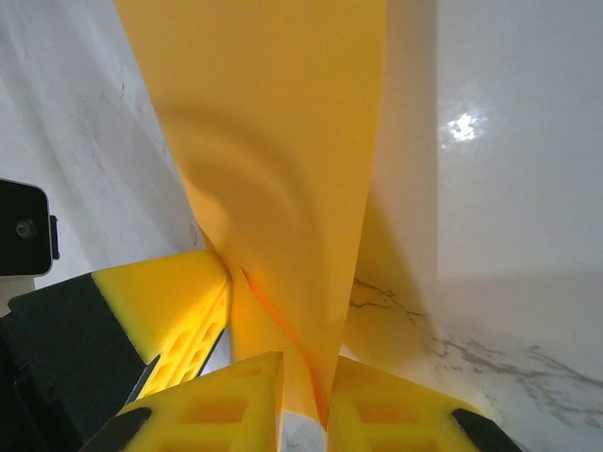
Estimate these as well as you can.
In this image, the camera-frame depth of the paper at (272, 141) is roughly 0.077m.
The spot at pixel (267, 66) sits 0.070m from the camera.
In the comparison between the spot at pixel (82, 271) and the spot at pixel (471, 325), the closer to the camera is the spot at pixel (471, 325).
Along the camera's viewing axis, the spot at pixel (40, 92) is 0.387m out.
